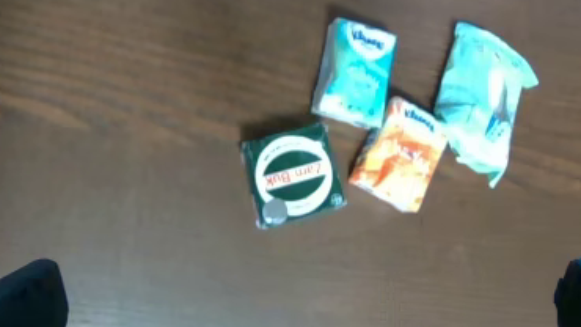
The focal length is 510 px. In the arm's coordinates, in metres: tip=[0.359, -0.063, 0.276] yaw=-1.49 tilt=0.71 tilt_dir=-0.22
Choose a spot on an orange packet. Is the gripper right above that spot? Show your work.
Orange packet: pixel (402, 150)
Spot straight below the gripper: (207, 240)
Offset right in the picture ≈ 0.136 m
Offset up in the picture ≈ 0.066 m
Picture right, in the arm's axes = (cos(yaw), sin(yaw)) = (cos(-1.49), sin(-1.49)) = (0.081, -0.997)
Picture up, in the arm's axes = (-sin(yaw), cos(yaw)) = (0.997, 0.081)
Move = offset right * picture right + offset up * picture up = 0.136 * (0.081, -0.997) + 0.066 * (0.997, 0.081) = (0.077, -0.130) m
Target = tip + move = (0.359, -0.063) + (0.077, -0.130) = (0.436, -0.193) m
Distance to move = sqrt(0.077^2 + (-0.130)^2) = 0.151 m
Lined up (within 0.02 m)? 0.151 >= 0.02, so no
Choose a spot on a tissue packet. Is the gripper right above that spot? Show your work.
Tissue packet: pixel (489, 74)
Spot straight below the gripper: (207, 240)
Offset right in the picture ≈ 0.209 m
Offset up in the picture ≈ 0.128 m
Picture right, in the arm's axes = (cos(yaw), sin(yaw)) = (cos(-1.49), sin(-1.49)) = (0.081, -0.997)
Picture up, in the arm's axes = (-sin(yaw), cos(yaw)) = (0.997, 0.081)
Move = offset right * picture right + offset up * picture up = 0.209 * (0.081, -0.997) + 0.128 * (0.997, 0.081) = (0.145, -0.198) m
Target = tip + move = (0.359, -0.063) + (0.145, -0.198) = (0.504, -0.261) m
Distance to move = sqrt(0.145^2 + (-0.198)^2) = 0.245 m
Lined up (within 0.02 m)? 0.245 >= 0.02, so no
